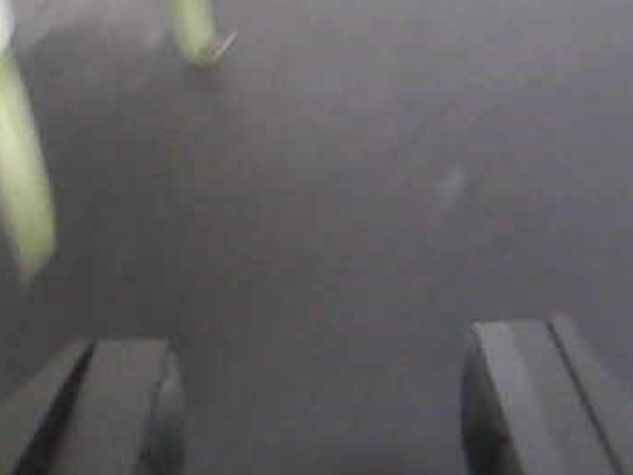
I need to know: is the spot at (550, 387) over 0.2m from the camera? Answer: no
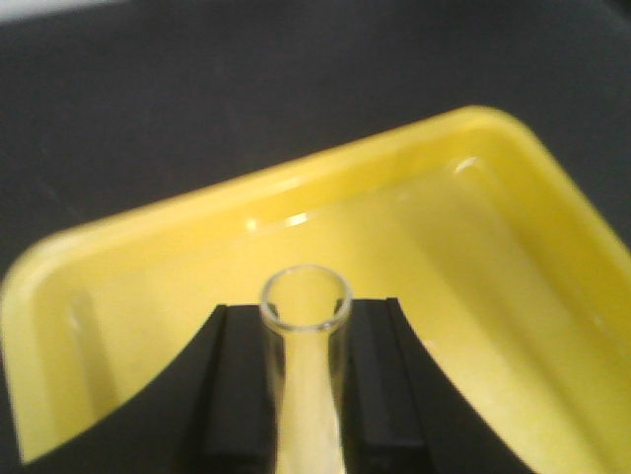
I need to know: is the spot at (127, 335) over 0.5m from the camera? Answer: no
